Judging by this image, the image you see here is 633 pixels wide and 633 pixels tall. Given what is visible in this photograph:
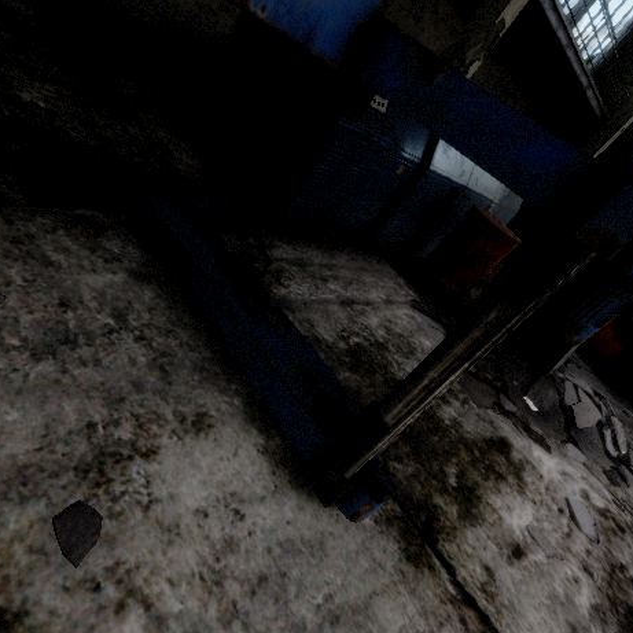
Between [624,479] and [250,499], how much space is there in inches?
173

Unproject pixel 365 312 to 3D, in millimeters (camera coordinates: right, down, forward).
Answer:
(414, -18, 3952)

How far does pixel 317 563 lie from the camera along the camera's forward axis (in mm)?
1769

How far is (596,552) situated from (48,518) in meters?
3.56

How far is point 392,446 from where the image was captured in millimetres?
2694

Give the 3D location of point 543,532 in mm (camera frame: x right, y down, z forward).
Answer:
(1486, 1444, 2992)

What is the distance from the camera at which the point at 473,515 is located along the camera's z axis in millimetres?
2665

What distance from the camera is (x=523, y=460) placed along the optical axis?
11.8 feet

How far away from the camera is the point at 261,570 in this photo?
160 cm

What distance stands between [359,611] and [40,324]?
1.81m

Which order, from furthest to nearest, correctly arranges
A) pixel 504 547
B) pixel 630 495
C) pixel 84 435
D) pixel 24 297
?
pixel 630 495
pixel 504 547
pixel 24 297
pixel 84 435

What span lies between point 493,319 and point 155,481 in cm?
136

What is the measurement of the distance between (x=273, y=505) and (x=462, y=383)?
2.61 meters

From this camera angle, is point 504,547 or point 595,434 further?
point 595,434

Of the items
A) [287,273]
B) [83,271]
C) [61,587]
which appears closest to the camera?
[61,587]

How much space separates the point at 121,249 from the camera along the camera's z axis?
2.55 metres

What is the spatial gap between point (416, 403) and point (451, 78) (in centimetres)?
113

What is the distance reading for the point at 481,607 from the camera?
214cm

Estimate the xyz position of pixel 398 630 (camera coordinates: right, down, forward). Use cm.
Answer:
(34, 130, 177)

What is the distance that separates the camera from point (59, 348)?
5.85 ft

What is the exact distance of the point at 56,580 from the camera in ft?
3.87

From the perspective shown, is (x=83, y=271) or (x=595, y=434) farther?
(x=595, y=434)

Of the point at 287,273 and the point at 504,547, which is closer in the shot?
the point at 504,547
